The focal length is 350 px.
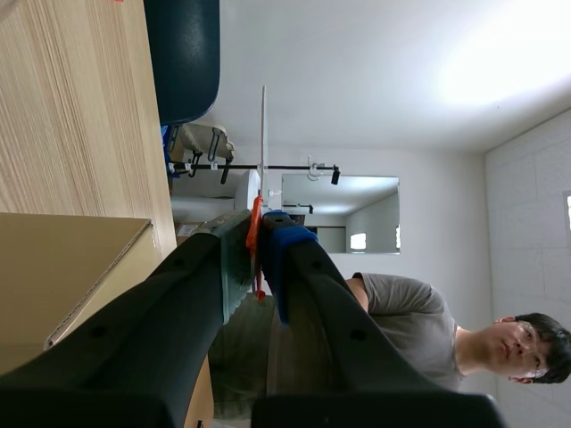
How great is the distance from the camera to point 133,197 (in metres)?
0.417

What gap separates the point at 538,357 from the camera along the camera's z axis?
32.14 inches

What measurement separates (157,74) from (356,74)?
1236mm

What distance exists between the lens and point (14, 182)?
0.230 metres

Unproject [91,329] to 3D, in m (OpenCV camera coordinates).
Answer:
(-0.036, 0.021, 0.063)

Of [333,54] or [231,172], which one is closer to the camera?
[333,54]

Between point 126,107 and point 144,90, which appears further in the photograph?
point 144,90

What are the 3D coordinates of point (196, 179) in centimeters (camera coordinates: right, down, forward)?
(-64.2, -22.0, 238.5)

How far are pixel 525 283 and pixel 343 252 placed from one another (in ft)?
3.763

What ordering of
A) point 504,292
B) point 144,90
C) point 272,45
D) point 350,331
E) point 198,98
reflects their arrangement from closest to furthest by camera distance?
point 350,331 < point 144,90 < point 198,98 < point 272,45 < point 504,292

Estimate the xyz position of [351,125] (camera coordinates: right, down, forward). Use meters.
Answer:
(0.364, -0.524, 2.110)

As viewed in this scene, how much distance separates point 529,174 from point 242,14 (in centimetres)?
186.2

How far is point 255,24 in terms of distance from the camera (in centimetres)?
124.6

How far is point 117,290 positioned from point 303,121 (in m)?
2.005

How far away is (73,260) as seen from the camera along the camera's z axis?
0.159 metres

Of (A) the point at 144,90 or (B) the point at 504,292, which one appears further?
(B) the point at 504,292

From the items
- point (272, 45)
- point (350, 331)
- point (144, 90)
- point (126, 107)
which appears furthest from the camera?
point (272, 45)

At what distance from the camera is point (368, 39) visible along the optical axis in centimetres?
132.8

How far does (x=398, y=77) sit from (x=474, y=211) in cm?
134.7

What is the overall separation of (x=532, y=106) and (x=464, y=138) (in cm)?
47.9

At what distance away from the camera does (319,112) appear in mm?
1951

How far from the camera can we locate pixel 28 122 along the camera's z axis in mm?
240

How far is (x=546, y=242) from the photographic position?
1925 millimetres
